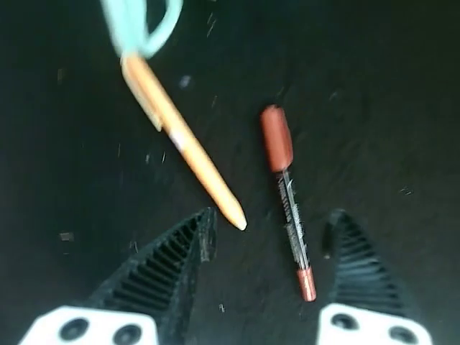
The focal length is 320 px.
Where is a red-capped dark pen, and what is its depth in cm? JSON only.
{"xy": [278, 143], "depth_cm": 22.4}
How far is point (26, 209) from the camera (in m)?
0.21
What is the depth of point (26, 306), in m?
0.22
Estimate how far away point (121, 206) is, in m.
0.22
